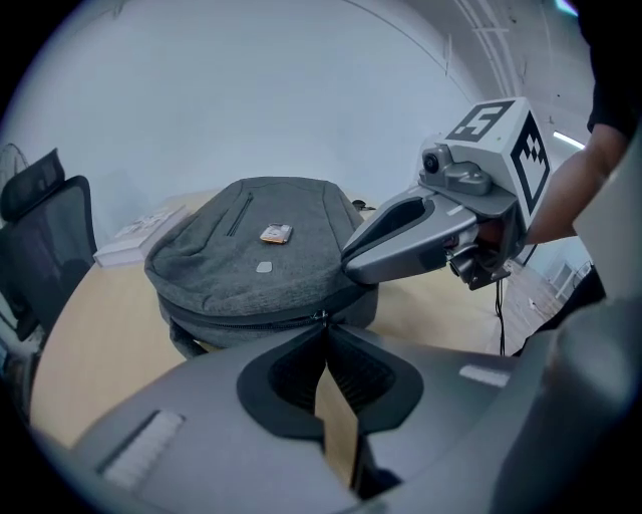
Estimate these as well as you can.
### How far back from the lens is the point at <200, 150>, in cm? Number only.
52.7

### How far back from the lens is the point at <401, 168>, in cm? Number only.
106.5

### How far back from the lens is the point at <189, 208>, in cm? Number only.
41.3

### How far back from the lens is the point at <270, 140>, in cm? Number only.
64.4

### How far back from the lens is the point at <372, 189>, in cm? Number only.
107.4

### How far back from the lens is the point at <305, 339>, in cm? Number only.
8.4

